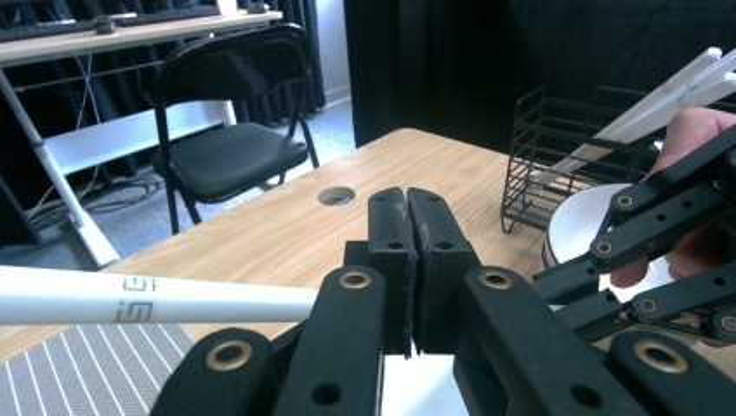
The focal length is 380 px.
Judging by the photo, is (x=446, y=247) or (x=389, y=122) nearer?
(x=446, y=247)

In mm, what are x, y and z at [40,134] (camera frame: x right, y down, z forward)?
(-1339, -306, 1529)

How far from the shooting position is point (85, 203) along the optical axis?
173.0 cm

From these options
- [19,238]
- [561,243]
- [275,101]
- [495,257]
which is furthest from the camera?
[275,101]

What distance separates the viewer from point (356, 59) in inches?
56.38

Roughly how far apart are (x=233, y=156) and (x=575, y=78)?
1.074 m

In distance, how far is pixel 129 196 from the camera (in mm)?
1806

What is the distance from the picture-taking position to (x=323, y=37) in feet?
8.212

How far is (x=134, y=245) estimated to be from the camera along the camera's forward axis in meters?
1.508

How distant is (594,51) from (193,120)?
1.662 metres

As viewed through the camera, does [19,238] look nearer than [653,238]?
No

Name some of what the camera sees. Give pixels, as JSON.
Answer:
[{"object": "white shaft", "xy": [129, 300]}]

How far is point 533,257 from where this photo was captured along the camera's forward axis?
386 millimetres

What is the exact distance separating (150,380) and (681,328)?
332 millimetres

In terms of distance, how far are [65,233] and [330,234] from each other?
65.47 inches

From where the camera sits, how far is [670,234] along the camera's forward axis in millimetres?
149

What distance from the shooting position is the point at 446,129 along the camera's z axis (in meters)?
1.632

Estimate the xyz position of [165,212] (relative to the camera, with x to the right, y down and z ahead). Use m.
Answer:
(-0.918, 0.015, 1.704)
